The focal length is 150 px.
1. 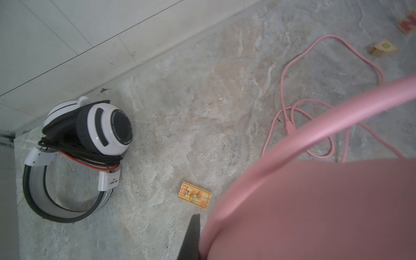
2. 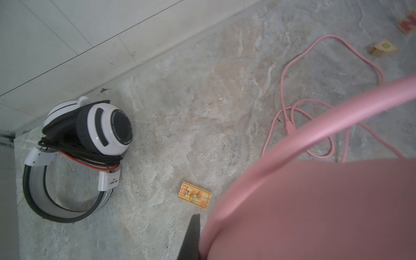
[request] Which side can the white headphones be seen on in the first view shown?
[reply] left
